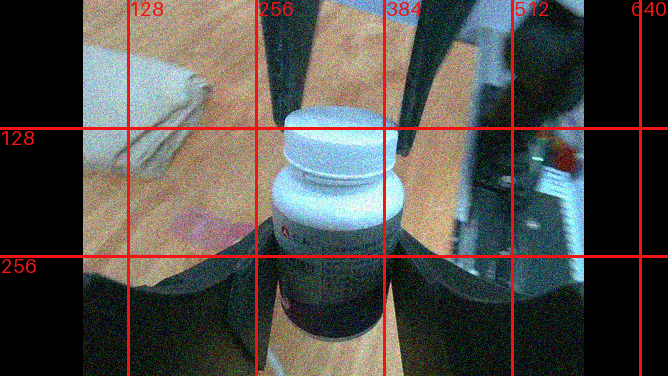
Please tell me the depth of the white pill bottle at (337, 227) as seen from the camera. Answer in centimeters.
9.5
